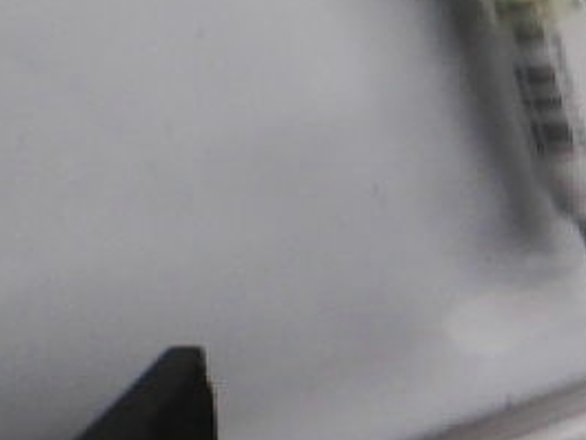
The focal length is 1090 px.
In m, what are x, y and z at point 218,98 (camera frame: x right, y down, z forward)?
(-0.010, -0.017, 0.155)

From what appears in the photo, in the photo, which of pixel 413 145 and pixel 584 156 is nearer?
pixel 584 156

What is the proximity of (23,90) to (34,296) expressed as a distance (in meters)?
0.032

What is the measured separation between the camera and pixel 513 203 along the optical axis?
17.1 cm

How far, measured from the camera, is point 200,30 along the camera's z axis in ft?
0.491

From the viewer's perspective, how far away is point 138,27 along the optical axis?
0.148m

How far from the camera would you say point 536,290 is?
18.0cm

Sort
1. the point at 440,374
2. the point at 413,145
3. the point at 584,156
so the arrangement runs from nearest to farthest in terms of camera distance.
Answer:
the point at 584,156
the point at 413,145
the point at 440,374

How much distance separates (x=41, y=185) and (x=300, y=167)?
3.6 centimetres

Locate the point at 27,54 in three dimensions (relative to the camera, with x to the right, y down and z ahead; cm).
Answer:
(-3.4, -2.2, 14.8)

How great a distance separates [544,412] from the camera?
0.193 m

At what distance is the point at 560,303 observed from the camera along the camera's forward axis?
7.17 inches

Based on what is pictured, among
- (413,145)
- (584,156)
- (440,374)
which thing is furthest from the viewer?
(440,374)

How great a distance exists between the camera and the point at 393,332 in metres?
0.180

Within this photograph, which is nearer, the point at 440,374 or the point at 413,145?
the point at 413,145

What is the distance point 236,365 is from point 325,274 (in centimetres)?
2.1

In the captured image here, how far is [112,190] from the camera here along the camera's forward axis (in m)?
0.160

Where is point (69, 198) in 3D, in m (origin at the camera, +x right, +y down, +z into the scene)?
(-0.031, -0.003, 0.160)

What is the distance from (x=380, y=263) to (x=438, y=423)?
36 mm

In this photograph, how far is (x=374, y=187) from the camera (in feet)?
0.543

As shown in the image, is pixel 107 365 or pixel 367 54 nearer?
pixel 367 54

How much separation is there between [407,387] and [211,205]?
4.9cm
